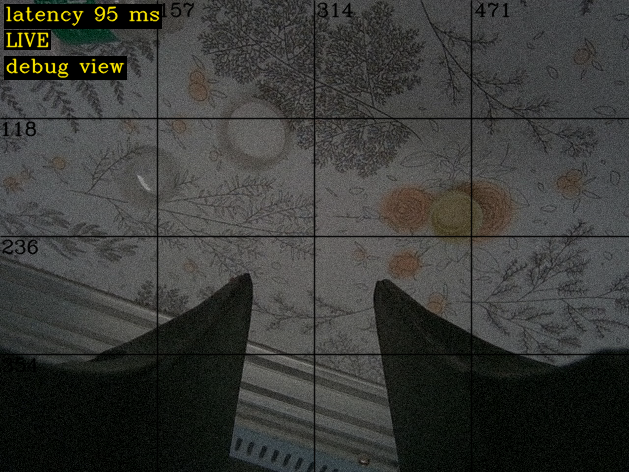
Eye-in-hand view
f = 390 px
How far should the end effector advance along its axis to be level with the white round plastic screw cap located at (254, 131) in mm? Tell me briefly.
The white round plastic screw cap located at (254, 131) is 107 millimeters ahead.

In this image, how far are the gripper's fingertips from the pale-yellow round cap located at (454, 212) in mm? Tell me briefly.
I estimate 119 millimeters.

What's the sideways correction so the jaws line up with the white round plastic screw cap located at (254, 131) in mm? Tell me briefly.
About 35 millimeters to the left, I think.

